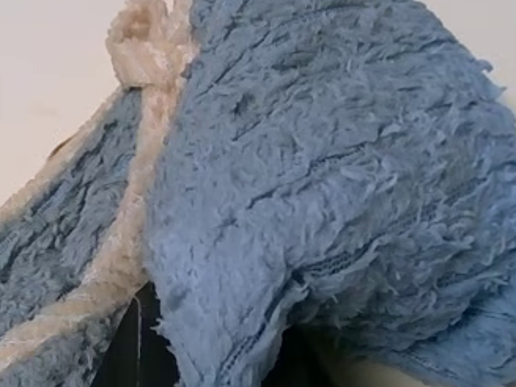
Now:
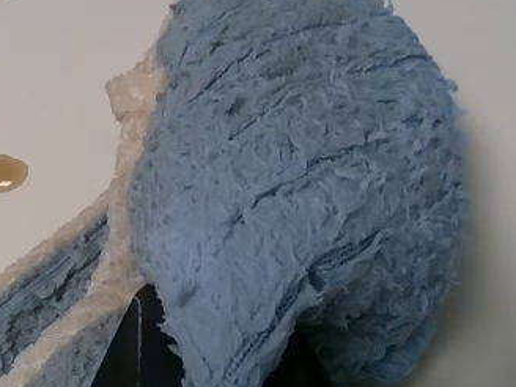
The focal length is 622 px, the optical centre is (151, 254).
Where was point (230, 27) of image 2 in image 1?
moved
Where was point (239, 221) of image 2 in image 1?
moved
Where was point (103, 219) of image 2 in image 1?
moved
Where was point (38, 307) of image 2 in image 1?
moved
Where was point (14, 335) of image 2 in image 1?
moved
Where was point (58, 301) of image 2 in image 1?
moved
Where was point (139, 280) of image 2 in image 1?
moved
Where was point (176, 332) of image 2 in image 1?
moved
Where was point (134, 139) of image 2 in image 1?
moved
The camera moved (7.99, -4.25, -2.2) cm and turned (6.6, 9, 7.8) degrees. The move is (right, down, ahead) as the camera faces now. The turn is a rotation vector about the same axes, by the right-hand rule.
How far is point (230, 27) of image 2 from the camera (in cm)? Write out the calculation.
Same point in image 1: it moved, so can't triangulate
Depth by eye: about 10.5 cm
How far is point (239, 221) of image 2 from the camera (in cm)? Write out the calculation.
Same point in image 1: it moved, so can't triangulate
Depth by eye: about 9.0 cm
